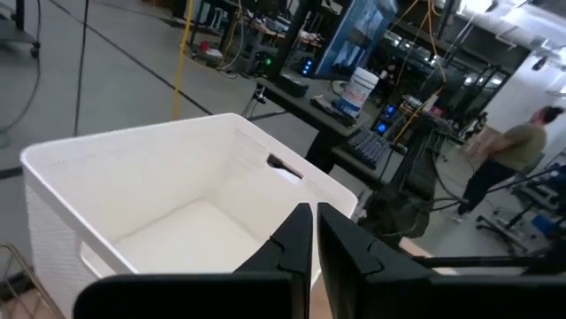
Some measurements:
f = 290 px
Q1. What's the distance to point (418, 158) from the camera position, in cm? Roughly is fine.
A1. Looks like 72cm.

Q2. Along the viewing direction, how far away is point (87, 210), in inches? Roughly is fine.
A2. Roughly 15in.

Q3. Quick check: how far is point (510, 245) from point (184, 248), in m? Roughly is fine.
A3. Roughly 4.95m.

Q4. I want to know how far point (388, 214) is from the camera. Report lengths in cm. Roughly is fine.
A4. The depth is 75cm.

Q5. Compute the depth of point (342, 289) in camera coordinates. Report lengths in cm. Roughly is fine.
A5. It's roughly 7cm from the lens.

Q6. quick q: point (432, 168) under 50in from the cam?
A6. yes

